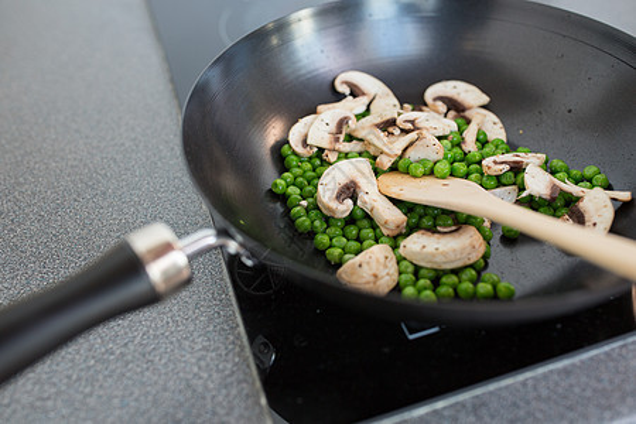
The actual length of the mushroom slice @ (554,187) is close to 5.8 cm.
